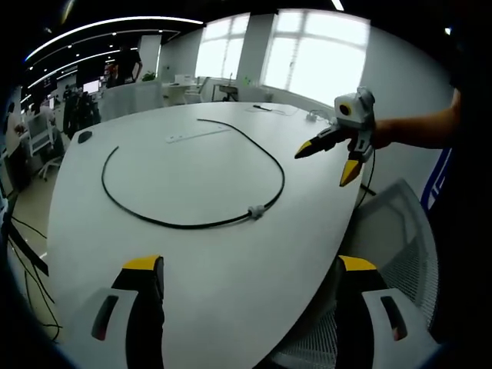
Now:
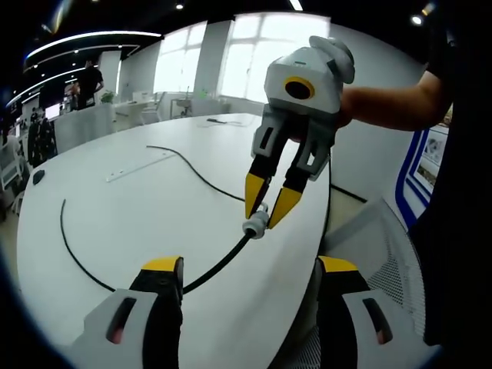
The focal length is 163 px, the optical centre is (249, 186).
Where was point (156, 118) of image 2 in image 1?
[199, 100]
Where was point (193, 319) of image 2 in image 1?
[251, 250]
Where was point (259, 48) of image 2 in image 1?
[303, 42]
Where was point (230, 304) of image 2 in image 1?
[282, 242]
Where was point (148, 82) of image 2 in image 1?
[190, 67]
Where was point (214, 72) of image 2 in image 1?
[257, 62]
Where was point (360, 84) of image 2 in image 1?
[397, 89]
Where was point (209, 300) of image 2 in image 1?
[266, 236]
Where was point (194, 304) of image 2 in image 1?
[253, 238]
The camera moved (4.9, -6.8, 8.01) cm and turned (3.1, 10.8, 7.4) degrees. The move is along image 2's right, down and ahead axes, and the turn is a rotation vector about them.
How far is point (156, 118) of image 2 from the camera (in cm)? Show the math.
Same point in image 1: (199, 100)
Lens distortion: too large to triangulate
Depth ≈ 232.0 cm
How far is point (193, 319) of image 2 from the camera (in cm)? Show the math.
Same point in image 1: (251, 250)
Lens distortion: too large to triangulate
Depth ≈ 16.2 cm
